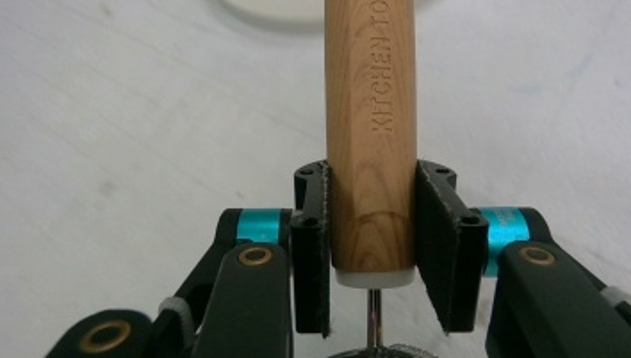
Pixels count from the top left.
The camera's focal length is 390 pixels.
Range to pixel (x=79, y=179) (mm)? Just the number. Answer: 229
Pixel (x=396, y=232) is how far from the camera (mm)? Just the number. Answer: 92
Is pixel (x=31, y=70) more than 150 mm from where the picture was taken? Answer: yes
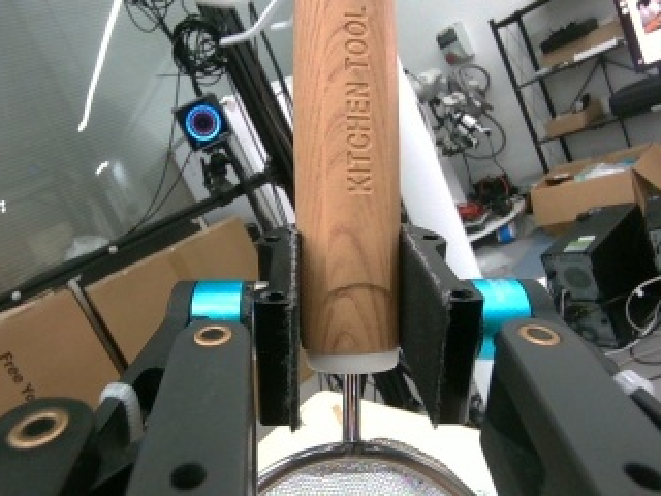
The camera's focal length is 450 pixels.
Range to the handle at pixel (x=345, y=176) (mm)? Just the number. Answer: 96
Pixel (x=562, y=228) is how far from the camera (mm)? Just the number. Answer: 2373
Is pixel (x=203, y=40) more than 2000 mm from where the picture was taken? Answer: no
